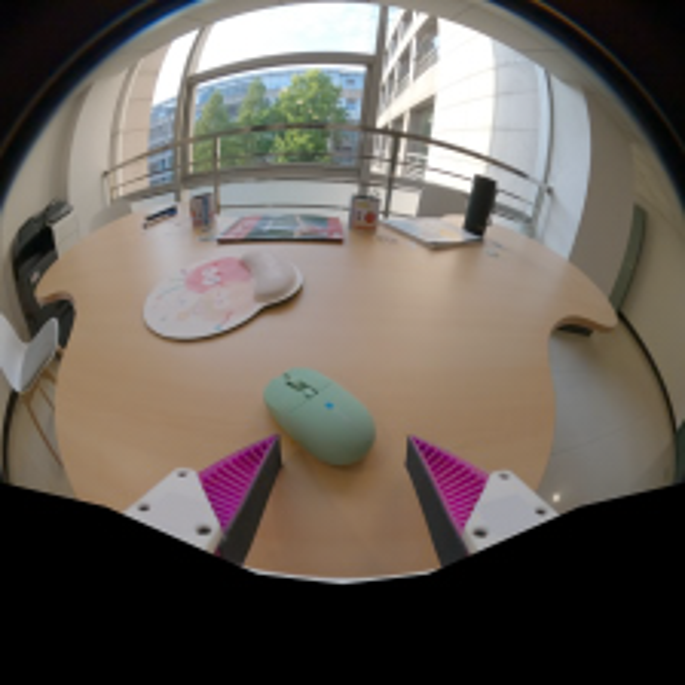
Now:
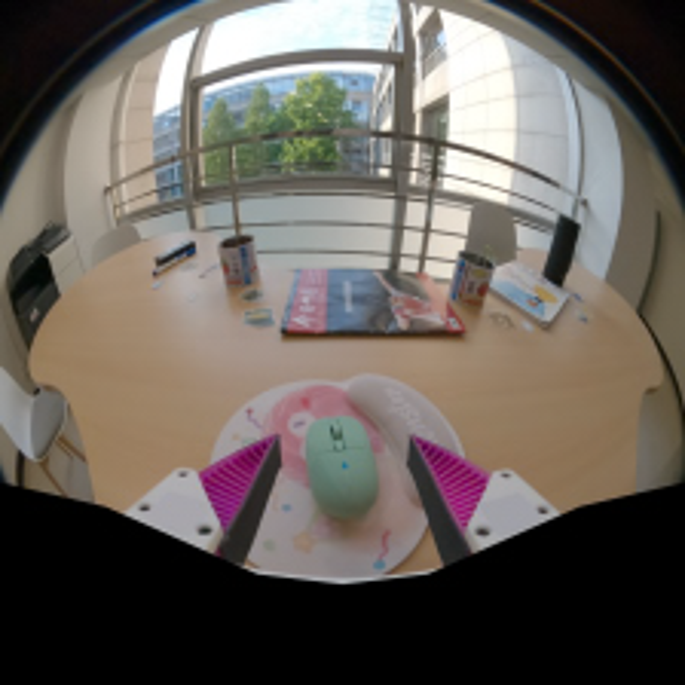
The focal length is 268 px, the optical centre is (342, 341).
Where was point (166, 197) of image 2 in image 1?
[157, 182]
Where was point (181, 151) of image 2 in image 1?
[173, 141]
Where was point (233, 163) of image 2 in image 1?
[218, 153]
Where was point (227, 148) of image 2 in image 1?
[213, 139]
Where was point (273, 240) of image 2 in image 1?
hidden
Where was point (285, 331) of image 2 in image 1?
[220, 241]
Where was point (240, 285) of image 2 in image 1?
[201, 225]
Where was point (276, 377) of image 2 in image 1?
[205, 258]
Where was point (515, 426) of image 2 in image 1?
[359, 282]
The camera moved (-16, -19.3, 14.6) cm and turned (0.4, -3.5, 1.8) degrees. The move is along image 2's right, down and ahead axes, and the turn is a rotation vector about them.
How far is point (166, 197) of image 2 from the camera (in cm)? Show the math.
Match in image 1: (157, 182)
Lens distortion: too large to triangulate
Depth by eye ≈ 157.3 cm
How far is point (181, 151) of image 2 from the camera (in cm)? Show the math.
Match in image 1: (173, 141)
Lens distortion: too large to triangulate
Depth by eye ≈ 129.1 cm
